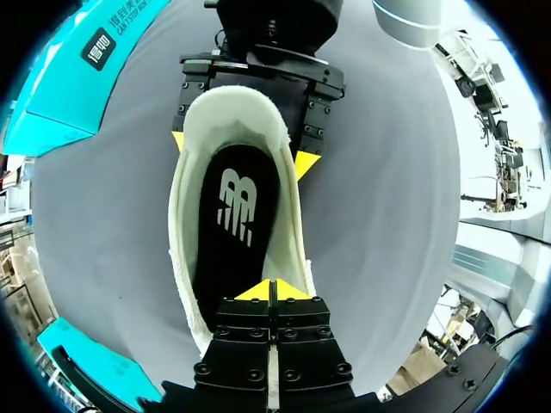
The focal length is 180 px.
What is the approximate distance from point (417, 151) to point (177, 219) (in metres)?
0.311

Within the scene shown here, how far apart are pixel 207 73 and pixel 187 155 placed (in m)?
0.082

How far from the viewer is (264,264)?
5.62 inches

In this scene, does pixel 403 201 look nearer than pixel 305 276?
No

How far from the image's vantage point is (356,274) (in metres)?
0.204

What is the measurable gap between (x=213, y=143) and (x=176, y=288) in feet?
0.559

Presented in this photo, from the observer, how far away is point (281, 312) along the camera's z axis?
0.243 feet

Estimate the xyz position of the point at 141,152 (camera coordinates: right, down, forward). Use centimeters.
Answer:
(-14.7, -6.5, 15.5)

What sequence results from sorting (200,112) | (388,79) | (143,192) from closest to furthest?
1. (200,112)
2. (143,192)
3. (388,79)

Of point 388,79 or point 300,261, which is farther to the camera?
point 388,79

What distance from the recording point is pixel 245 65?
0.108m

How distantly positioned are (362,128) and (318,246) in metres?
0.151

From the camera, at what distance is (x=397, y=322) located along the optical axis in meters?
0.236

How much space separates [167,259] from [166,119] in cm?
15.5

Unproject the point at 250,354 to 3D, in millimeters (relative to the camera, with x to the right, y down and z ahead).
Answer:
(-9, 55, 53)

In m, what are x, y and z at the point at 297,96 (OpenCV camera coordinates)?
(0.026, -0.127, 0.173)

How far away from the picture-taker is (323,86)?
111 mm

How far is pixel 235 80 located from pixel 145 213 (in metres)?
0.178

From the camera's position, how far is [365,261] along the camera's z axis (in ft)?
0.670

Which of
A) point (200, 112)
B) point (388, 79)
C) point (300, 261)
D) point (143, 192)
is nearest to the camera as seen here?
point (200, 112)

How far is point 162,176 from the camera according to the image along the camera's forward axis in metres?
0.162

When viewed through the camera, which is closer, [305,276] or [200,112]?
[200,112]

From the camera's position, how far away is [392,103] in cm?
19.0
